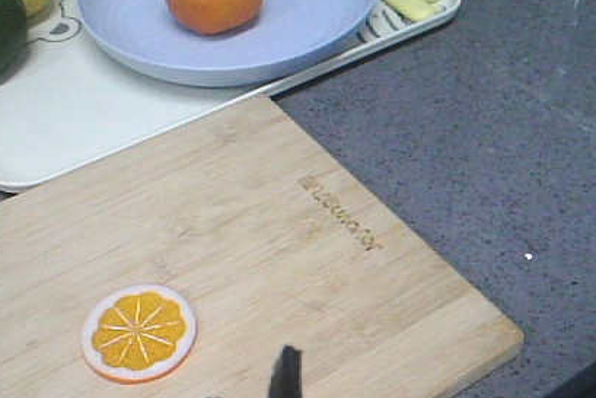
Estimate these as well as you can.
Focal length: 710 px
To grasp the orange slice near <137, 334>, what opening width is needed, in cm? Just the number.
5.7

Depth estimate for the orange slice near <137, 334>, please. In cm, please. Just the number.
35.5

